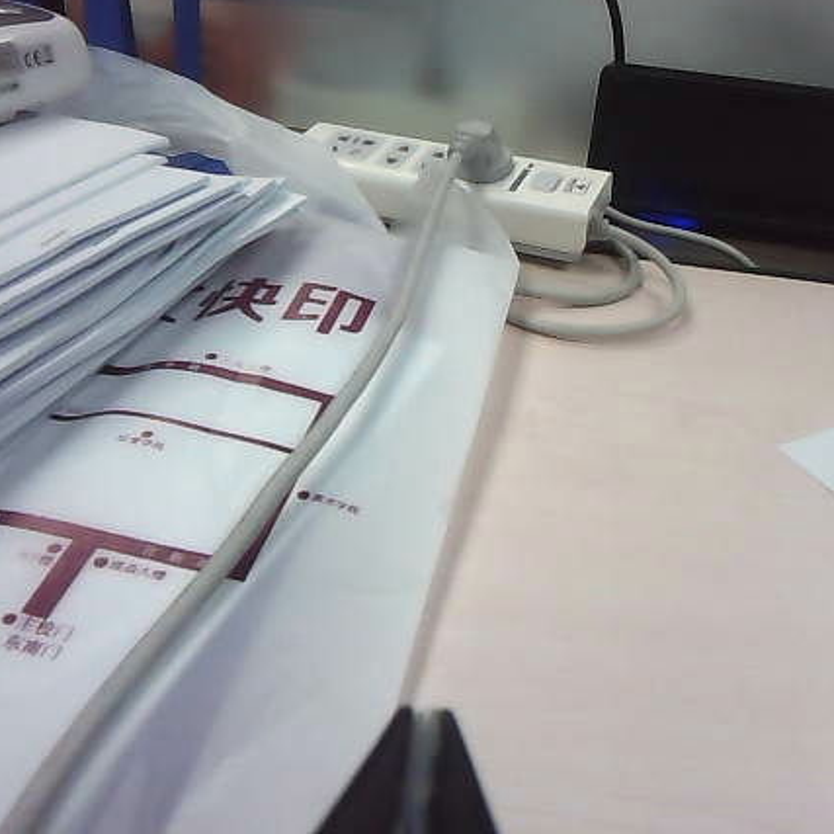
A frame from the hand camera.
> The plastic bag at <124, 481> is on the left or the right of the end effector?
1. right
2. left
2. left
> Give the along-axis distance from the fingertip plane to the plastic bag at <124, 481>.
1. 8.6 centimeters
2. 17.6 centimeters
2. 17.6 centimeters
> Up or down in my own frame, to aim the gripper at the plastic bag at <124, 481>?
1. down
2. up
1. down
